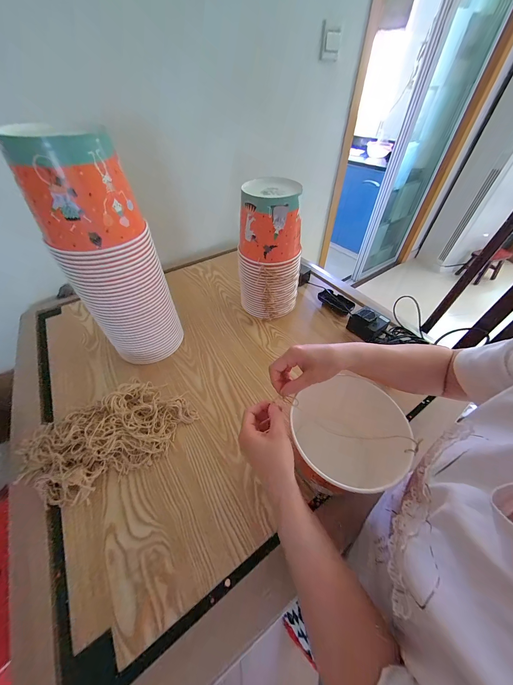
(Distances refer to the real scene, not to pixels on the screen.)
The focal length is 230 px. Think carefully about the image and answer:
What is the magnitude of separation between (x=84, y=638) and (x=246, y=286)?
62.5cm

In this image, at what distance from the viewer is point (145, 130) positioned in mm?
543

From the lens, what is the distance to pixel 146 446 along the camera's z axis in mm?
409

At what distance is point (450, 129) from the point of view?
145.7 cm

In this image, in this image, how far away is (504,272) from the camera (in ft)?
6.450

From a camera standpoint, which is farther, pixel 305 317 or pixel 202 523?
pixel 305 317

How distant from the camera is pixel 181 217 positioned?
70.9cm

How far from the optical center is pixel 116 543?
337mm

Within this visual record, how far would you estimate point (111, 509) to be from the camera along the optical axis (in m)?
0.362

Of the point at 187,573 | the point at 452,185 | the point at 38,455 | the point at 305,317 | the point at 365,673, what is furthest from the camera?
the point at 452,185

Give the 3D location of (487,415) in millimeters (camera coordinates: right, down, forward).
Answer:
(271, 85, 272)

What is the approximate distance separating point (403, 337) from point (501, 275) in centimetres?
227.4

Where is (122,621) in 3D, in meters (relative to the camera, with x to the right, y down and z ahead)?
(-0.167, 0.347, 0.289)

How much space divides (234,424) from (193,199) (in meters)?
0.619

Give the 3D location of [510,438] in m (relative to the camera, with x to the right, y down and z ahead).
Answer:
(0.250, 0.095, 0.228)

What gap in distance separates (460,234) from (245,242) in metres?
2.434

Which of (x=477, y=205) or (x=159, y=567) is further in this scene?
(x=477, y=205)

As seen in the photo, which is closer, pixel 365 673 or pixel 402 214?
pixel 365 673

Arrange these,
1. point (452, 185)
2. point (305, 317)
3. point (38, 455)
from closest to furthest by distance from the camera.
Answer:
point (38, 455) → point (305, 317) → point (452, 185)

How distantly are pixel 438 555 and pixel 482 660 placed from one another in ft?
0.237

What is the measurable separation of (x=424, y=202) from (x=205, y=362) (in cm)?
224.5

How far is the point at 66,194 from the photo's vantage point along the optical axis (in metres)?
0.308

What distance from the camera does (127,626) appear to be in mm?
286
